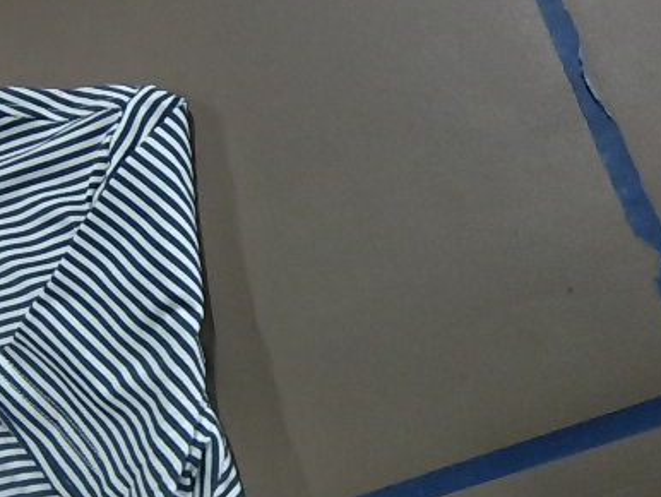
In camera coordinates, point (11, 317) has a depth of 0.387 m.
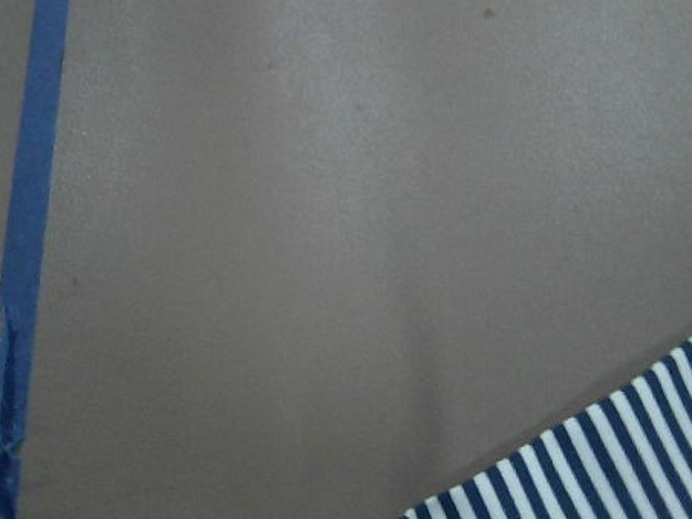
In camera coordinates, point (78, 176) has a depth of 0.183 m.
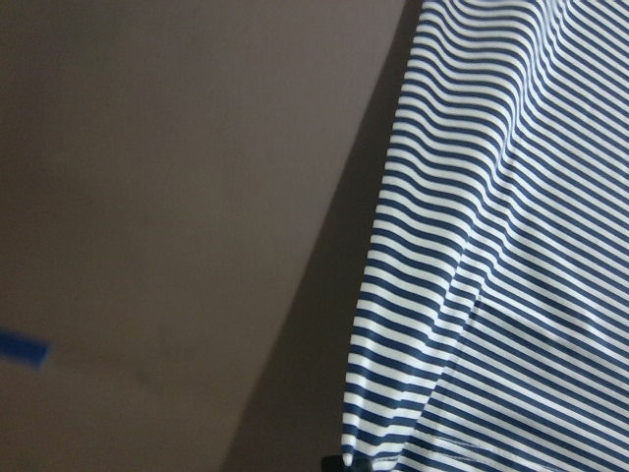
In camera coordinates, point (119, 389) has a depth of 0.186 m.
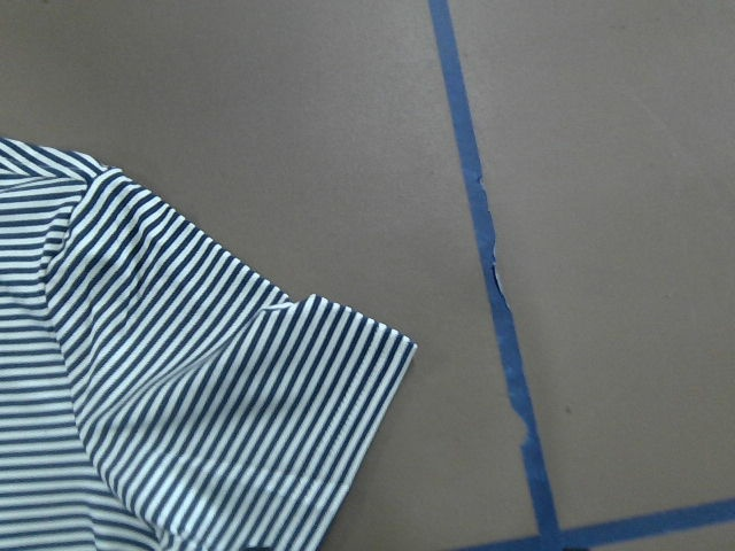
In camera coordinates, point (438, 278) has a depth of 0.266 m.
